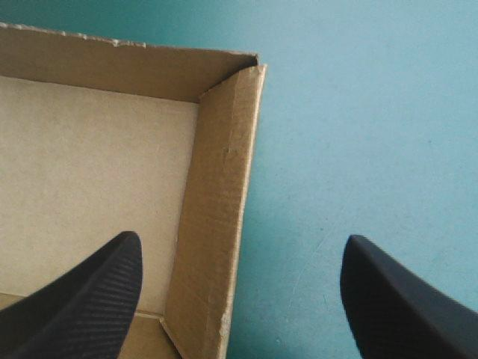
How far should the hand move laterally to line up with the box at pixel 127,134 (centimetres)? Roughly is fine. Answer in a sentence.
The off-center distance of the box at pixel 127,134 from the gripper centerline is 9 cm to the left.
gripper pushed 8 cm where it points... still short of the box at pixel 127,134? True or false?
true
